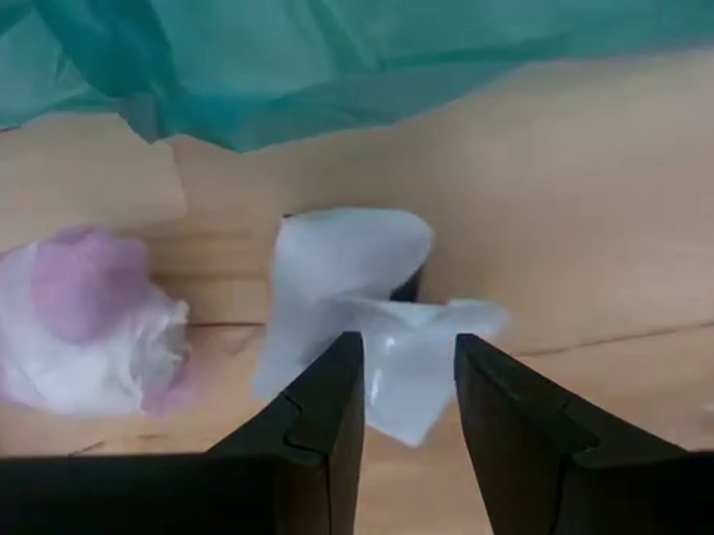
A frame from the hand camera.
What's the distance from my viewpoint to the point at x=557, y=156?
Roughly 4.8 inches from the viewpoint.
Depth reading at the point at x=384, y=424?
Looks like 5.1 inches.
The point at x=418, y=428 — depth?
Around 5.1 inches.
Does the gap between the lens and the point at x=198, y=165 exceed 2.5 inches?
yes
the depth at the point at x=478, y=152?
I'd say 4.8 inches.
From where this photo was taken, how far away is the point at x=192, y=308?
Depth: 5.5 inches.
